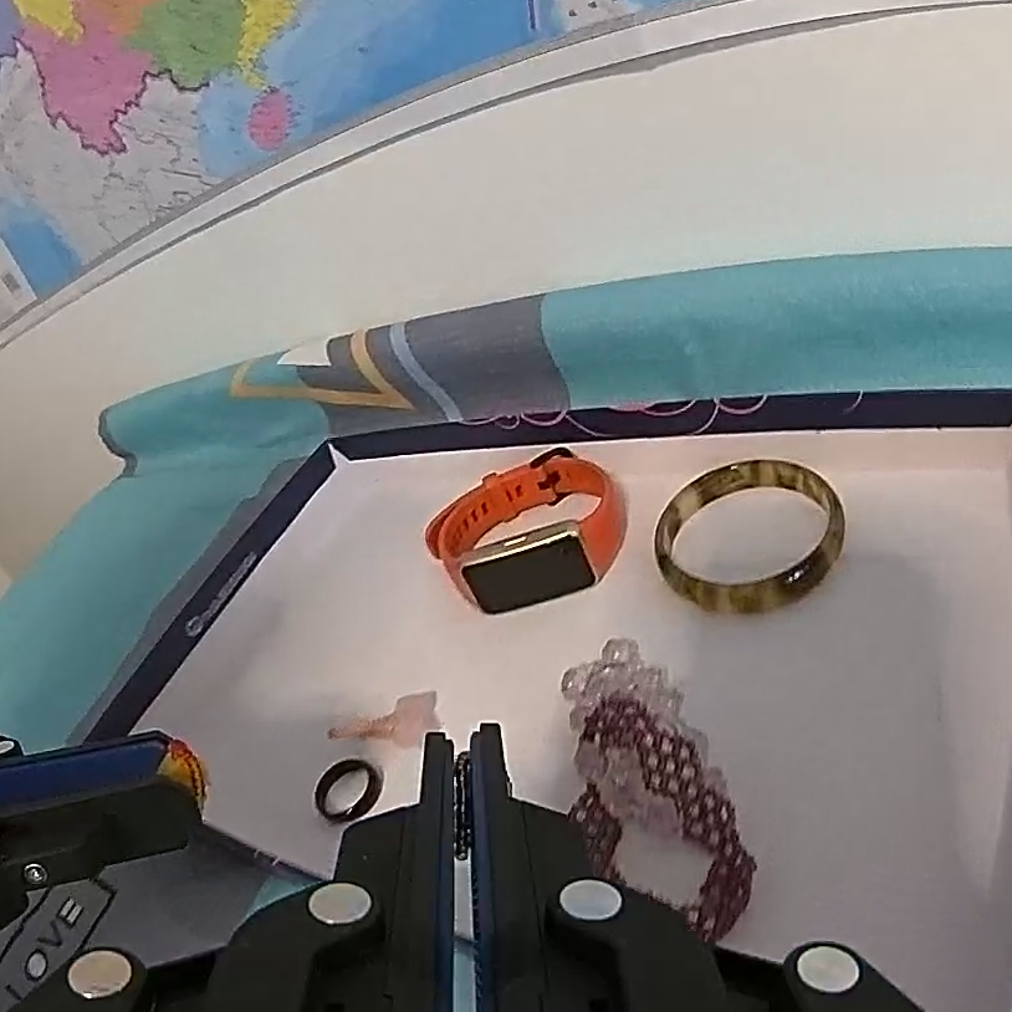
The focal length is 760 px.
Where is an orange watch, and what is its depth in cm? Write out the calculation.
Position in the image: (561, 557)
Endpoints: (447, 567), (622, 497)
Size in the image = √((622 − 447)² + (567 − 497)²) = 188 px
True size ≈ 6.3 cm
Distance = focal length × true size / size in the image = 760 × 6.3 / 188 = 25.5 cm
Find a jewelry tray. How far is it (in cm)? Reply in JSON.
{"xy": [893, 720], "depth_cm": 16.6}
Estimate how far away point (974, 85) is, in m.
0.18
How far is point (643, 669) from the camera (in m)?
0.21
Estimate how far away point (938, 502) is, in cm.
20.3
